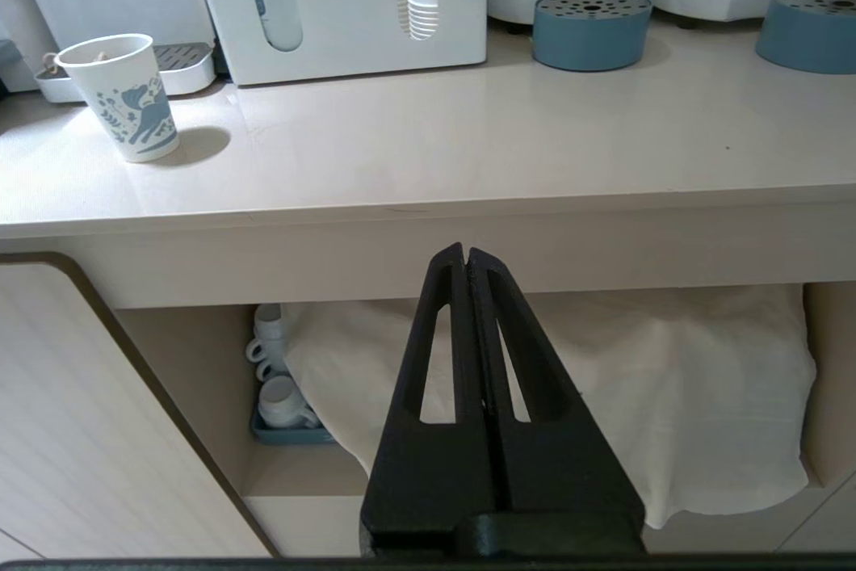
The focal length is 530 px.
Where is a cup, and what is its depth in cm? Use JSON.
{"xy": [109, 63], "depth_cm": 40.9}
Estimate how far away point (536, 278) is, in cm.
44.5
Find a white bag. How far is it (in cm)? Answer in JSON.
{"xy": [687, 358], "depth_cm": 65.2}
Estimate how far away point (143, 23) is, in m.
0.610
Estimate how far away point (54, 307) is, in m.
0.469
